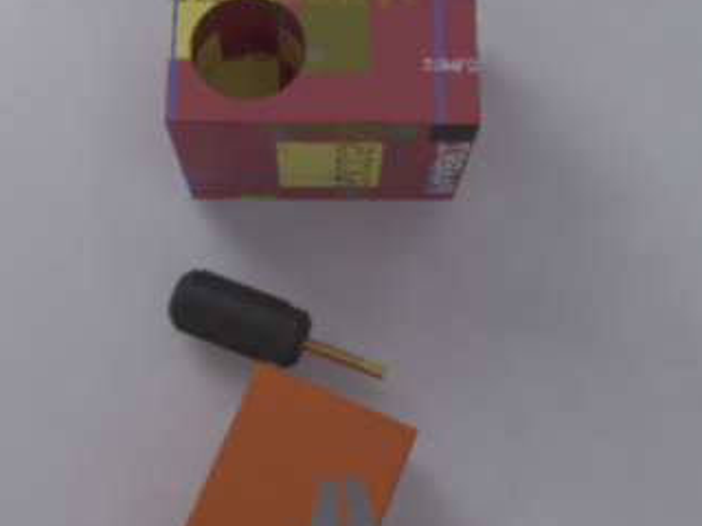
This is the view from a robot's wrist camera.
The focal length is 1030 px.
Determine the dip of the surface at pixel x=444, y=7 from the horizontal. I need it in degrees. 0
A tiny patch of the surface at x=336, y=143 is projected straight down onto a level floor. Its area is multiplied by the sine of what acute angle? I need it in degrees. 0
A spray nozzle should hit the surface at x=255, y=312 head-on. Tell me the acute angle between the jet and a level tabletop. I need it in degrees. 82
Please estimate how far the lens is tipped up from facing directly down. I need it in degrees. 16
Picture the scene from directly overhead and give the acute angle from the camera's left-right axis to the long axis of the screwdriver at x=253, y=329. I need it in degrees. 21
